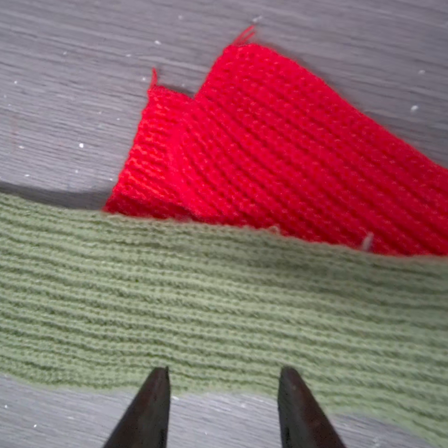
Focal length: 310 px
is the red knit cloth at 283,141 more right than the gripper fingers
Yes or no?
yes
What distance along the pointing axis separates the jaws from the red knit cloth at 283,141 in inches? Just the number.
3.6
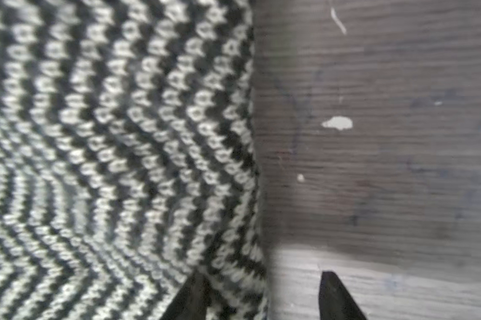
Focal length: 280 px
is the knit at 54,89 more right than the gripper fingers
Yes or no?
no
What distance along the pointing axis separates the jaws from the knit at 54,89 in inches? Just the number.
0.4
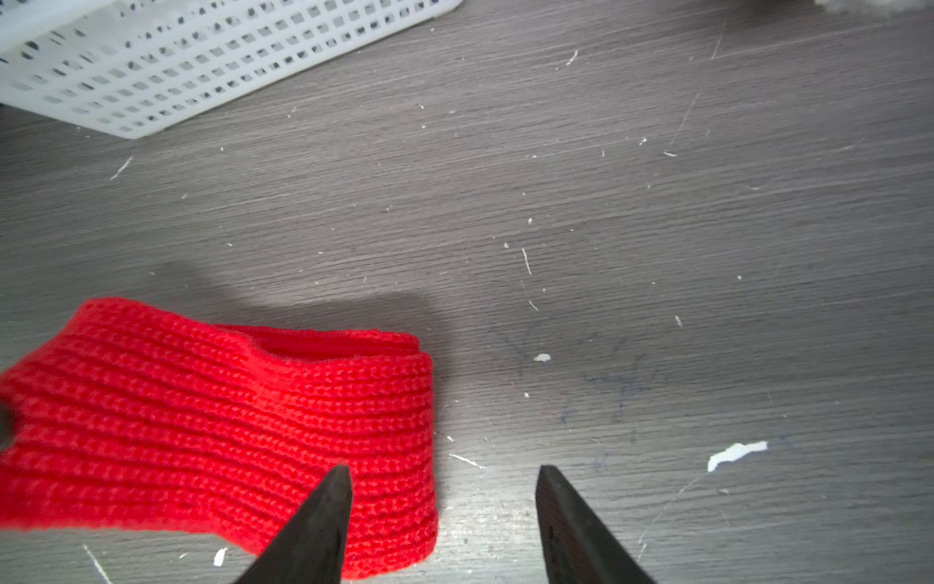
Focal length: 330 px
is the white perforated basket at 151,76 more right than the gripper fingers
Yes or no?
no
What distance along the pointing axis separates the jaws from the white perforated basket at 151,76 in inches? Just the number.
5.9
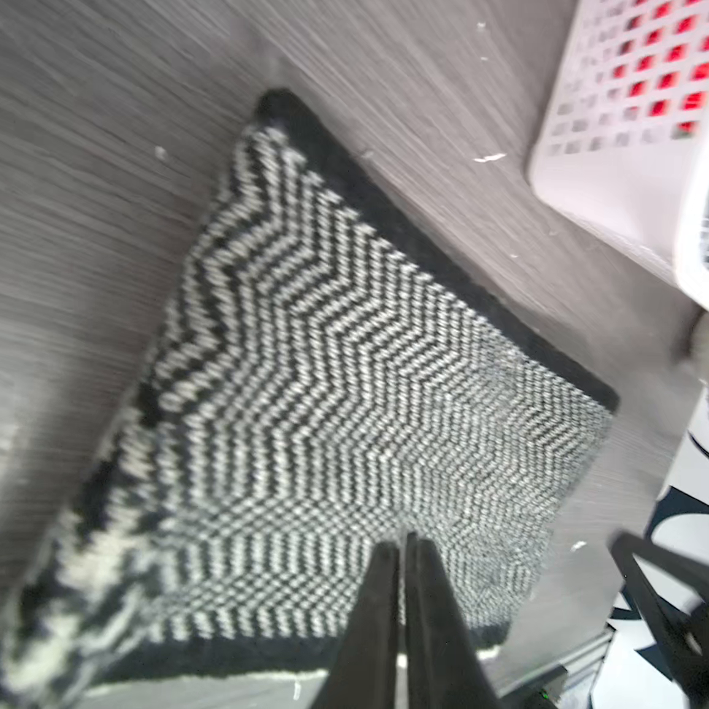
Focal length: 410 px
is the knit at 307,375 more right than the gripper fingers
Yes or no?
no
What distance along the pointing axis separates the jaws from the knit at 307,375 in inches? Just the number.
3.5
